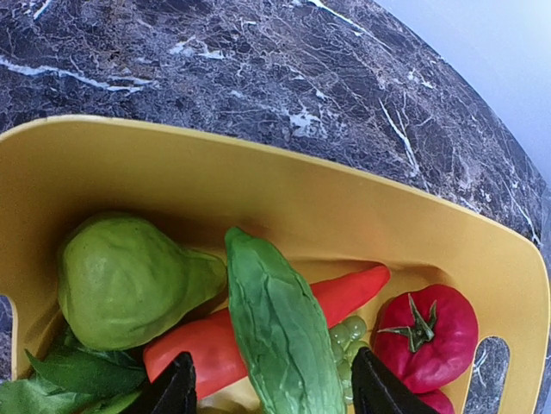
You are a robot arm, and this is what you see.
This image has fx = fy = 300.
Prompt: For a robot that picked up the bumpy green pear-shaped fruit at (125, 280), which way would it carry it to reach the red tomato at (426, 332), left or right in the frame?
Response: Right.

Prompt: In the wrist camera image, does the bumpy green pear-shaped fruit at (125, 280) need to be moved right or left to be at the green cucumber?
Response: Right.

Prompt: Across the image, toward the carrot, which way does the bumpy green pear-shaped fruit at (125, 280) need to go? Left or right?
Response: Right.

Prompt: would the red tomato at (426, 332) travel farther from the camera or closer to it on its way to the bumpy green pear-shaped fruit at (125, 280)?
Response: Closer.

